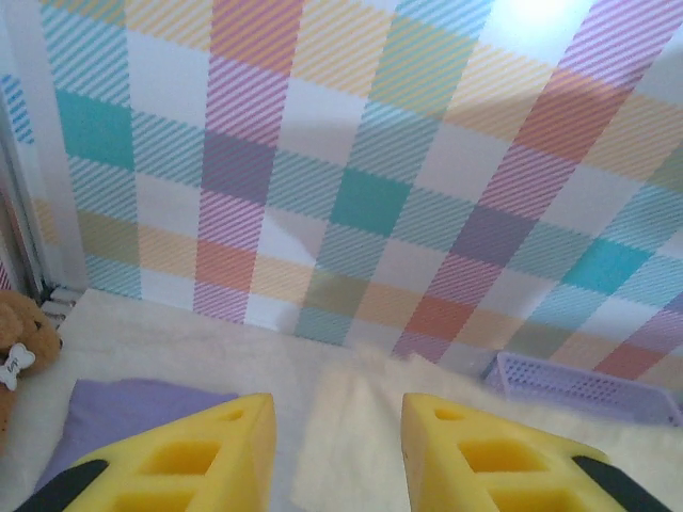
Let me know whether the purple shirt at [138, 412] is farther from the camera than 24 cm. Answer: yes
distance from point [384, 177] to the teddy bear at [18, 331] in centimeters? Answer: 49.2 cm
Depth reading at the teddy bear at [18, 331] in centimeters? Answer: 51.3 cm
